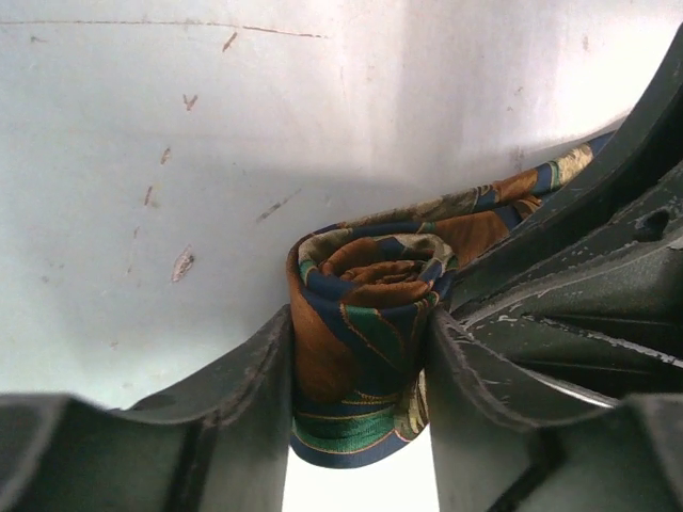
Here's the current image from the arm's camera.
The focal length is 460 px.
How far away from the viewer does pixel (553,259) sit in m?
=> Pixel (553,259) sits about 0.129 m away.
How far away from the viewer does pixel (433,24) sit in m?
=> Pixel (433,24) sits about 0.160 m away.
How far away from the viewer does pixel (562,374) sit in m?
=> Pixel (562,374) sits about 0.145 m away.
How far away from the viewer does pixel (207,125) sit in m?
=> Pixel (207,125) sits about 0.126 m away.
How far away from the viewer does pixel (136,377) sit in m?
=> Pixel (136,377) sits about 0.131 m away.
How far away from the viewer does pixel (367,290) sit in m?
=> Pixel (367,290) sits about 0.120 m away.
